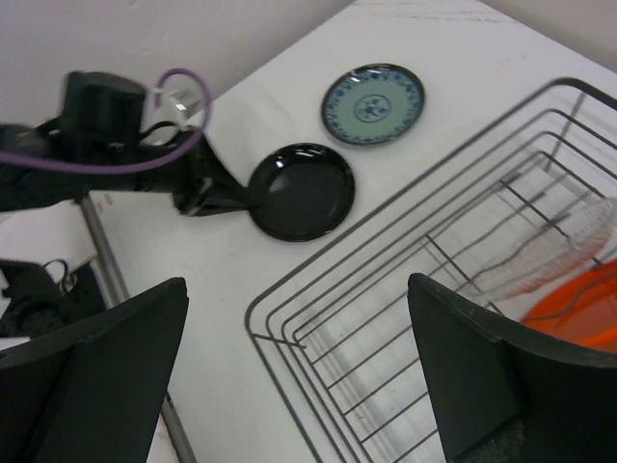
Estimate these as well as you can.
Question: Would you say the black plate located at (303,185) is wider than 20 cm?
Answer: No

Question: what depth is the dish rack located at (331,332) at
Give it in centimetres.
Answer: The depth is 44.3 cm.

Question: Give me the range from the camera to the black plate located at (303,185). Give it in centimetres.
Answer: 53.1 cm from the camera.

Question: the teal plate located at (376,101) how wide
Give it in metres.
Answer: Close to 0.147 m.

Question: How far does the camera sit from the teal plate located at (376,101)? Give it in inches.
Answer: I'd say 22.0 in.

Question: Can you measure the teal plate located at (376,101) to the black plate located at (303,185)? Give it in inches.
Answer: They're about 6.6 in apart.

